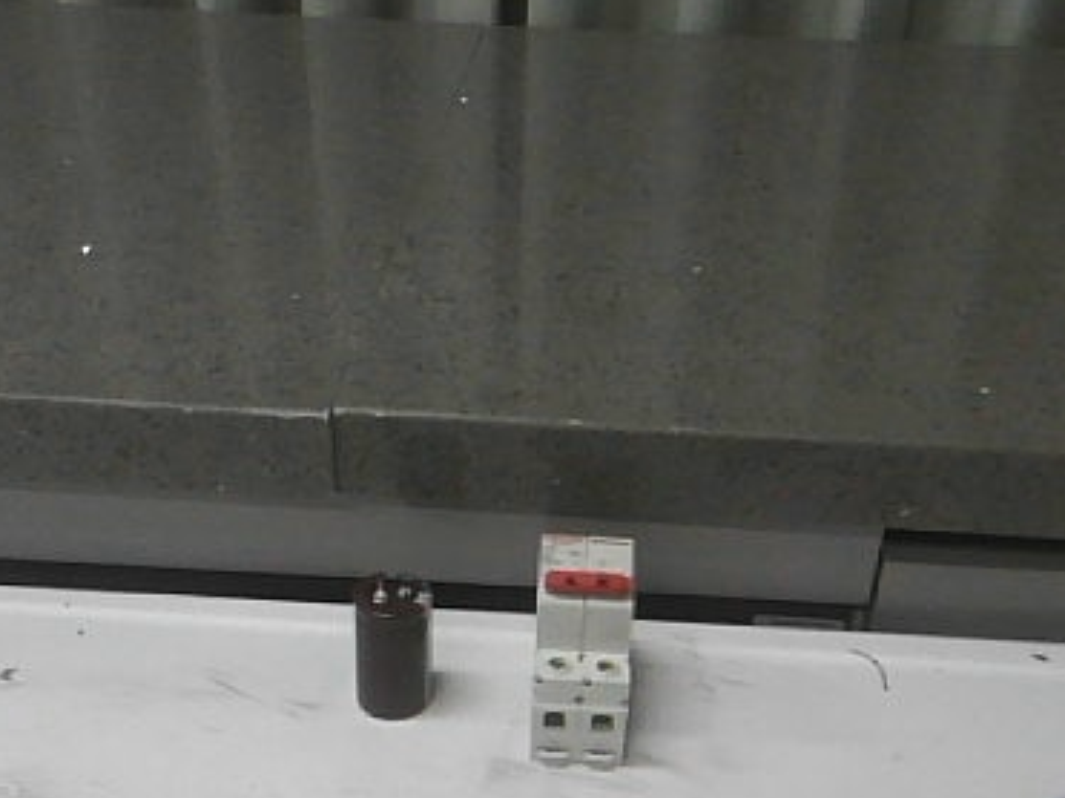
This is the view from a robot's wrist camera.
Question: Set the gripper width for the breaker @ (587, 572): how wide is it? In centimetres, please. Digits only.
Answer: 3.4

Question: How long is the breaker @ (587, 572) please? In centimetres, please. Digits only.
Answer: 8.4

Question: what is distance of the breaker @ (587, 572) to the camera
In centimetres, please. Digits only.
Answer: 51.2

